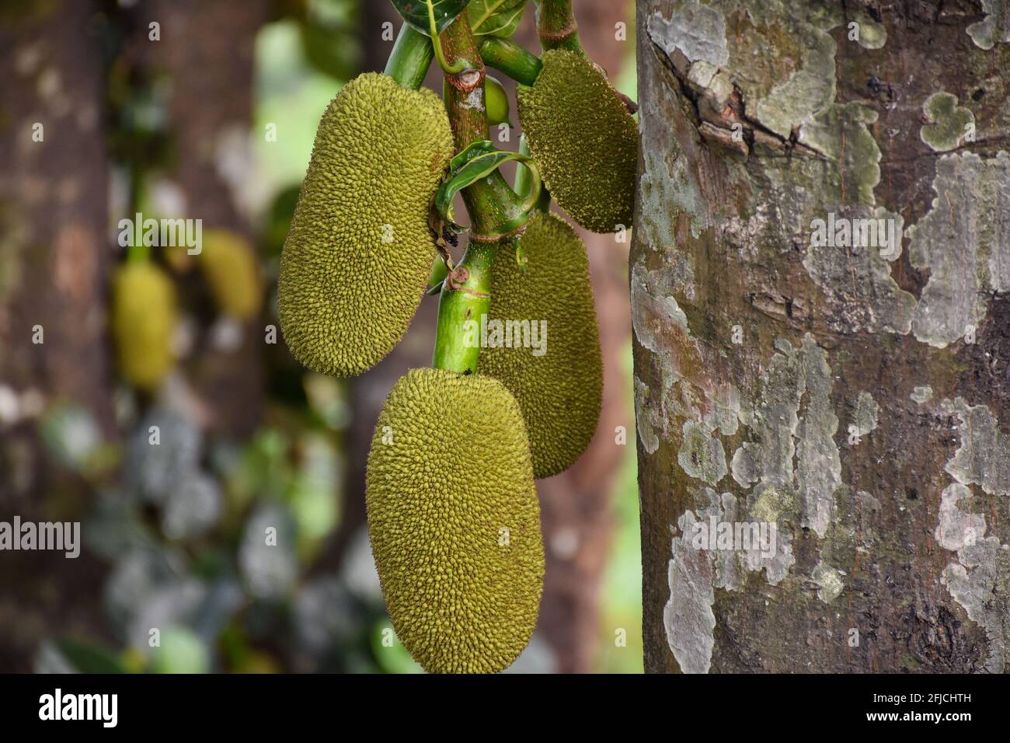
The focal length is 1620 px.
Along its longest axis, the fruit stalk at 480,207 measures 0.31 metres.
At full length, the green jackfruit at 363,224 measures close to 0.25 metres.
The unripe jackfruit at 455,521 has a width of 0.14 metres.
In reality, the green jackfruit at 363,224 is 0.12 metres wide.
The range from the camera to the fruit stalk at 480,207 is 1.40 metres.
